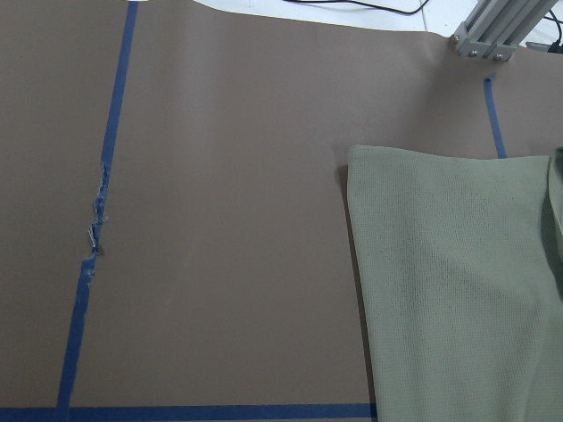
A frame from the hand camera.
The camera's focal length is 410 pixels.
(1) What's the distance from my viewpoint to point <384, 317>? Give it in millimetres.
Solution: Point <384, 317> is at a depth of 353 mm.
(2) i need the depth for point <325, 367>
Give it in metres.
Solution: The distance from the camera to point <325, 367> is 0.330 m.
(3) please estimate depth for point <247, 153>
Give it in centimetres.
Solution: Measured from the camera, point <247, 153> is 39.4 cm away.
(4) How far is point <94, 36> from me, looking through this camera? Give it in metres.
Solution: The camera is separated from point <94, 36> by 0.420 m.
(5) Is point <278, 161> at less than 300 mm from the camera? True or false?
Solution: False.
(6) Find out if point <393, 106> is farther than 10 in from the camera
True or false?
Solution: True.
